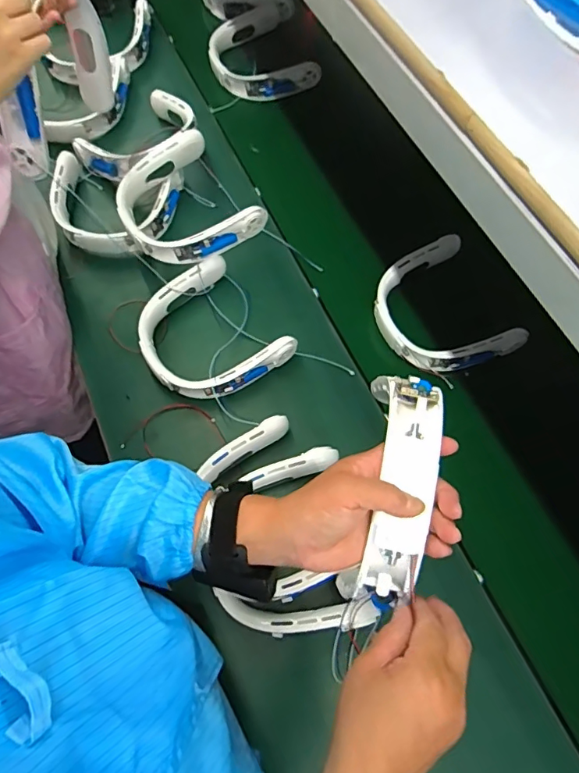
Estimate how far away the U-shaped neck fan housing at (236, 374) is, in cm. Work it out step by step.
Opposite edges: (162, 286), (249, 385)
Real span ≈ 21.9 cm
Apparent span = √((249 - 162)² + (385 - 286)²) = 132 px
Focal length ≈ 490 px
Distance from the camera = focal length × real span / apparent span = 490 × 21.9 / 132 = 81.3 cm
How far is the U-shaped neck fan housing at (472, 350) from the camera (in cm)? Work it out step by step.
Opposite edges: (400, 259), (477, 365)
Real span ≈ 22.3 cm
Apparent span = √((477 - 400)² + (365 - 259)²) = 131 px
Distance from the camera = focal length × real span / apparent span = 490 × 22.3 / 131 = 83.4 cm
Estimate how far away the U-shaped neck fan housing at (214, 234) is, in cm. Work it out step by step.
Opposite edges: (148, 157), (221, 254)
Real span ≈ 21.1 cm
Apparent span = √((221 - 148)² + (254 - 157)²) = 121 px
Distance from the camera = focal length × real span / apparent span = 490 × 21.1 / 121 = 85.4 cm
